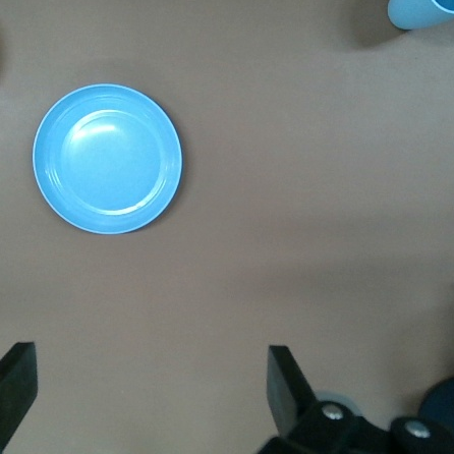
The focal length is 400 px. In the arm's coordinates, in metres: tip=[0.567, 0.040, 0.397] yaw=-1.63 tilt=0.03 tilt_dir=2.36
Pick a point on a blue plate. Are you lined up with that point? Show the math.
Blue plate: pixel (108, 149)
Where the gripper would land: (177, 213)
Error right in the picture ≈ -0.094 m
Error up in the picture ≈ 0.092 m
Picture right, in the arm's axes = (cos(yaw), sin(yaw)) = (cos(-1.63), sin(-1.63)) = (-0.059, -0.998)
Picture up, in the arm's axes = (-sin(yaw), cos(yaw)) = (0.998, -0.059)
Move = error right × picture right + error up × picture up = -0.094 × (-0.059, -0.998) + 0.092 × (0.998, -0.059) = (0.097, 0.088) m
New position = tip + move = (0.567, 0.040) + (0.097, 0.088) = (0.664, 0.128) m
Distance to move = √(0.097² + 0.088²) = 0.131 m
Lined up (within 0.02 m)? 0.131 ≥ 0.02, so no
